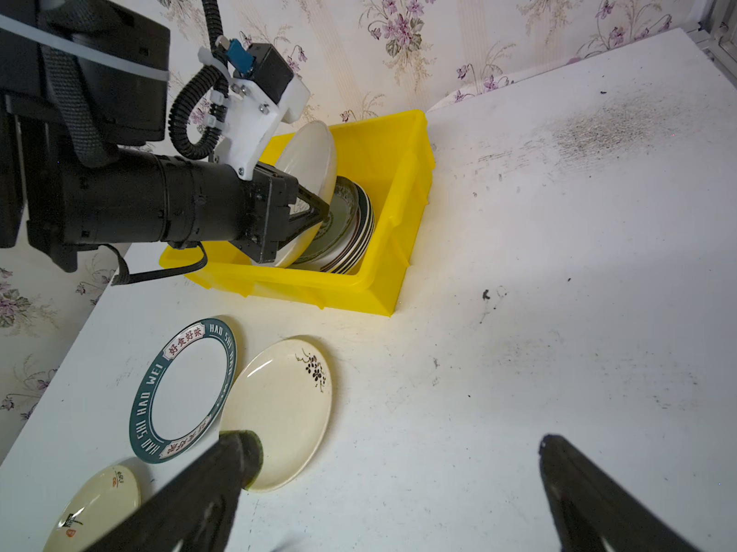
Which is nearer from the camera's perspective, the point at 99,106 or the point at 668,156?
the point at 99,106

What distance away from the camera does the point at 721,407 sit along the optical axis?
21.2 centimetres

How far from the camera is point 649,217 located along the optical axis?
297mm

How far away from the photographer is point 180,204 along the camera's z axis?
0.214 meters

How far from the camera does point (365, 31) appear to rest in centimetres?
51.1

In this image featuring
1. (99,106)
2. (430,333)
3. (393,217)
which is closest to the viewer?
(99,106)

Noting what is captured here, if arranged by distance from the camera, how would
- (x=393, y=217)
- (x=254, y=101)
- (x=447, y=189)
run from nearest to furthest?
1. (x=254, y=101)
2. (x=393, y=217)
3. (x=447, y=189)

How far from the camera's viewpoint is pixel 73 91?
161 mm

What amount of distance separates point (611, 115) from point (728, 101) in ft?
0.353

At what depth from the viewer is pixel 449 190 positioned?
0.431 meters

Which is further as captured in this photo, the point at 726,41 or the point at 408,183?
the point at 726,41

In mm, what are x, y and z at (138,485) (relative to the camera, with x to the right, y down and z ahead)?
(-280, 241, 400)

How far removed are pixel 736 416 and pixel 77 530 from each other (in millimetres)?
695

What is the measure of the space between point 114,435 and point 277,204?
0.469 meters

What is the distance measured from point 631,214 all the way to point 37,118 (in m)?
0.462

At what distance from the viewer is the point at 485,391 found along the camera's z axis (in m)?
0.288

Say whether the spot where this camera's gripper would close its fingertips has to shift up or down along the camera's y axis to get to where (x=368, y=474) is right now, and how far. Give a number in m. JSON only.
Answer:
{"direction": "down", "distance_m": 0.128}

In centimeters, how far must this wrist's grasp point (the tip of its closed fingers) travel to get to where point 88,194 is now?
20.3

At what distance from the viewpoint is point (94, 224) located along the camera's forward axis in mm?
187

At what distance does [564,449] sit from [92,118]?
0.807ft

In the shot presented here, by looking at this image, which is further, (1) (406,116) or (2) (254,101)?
(1) (406,116)

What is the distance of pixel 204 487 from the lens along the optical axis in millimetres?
78

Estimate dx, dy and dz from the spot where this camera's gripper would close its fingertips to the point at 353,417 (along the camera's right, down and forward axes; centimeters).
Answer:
(-2.0, 9.2, 23.8)

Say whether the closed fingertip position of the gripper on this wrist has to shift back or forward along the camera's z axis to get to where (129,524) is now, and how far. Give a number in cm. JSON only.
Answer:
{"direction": "back", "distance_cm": 3.0}

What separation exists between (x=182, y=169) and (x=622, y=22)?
2.049 ft

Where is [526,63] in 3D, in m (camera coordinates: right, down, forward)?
(0.266, -0.334, 0.500)

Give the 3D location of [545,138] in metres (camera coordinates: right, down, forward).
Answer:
(0.242, -0.176, 0.406)
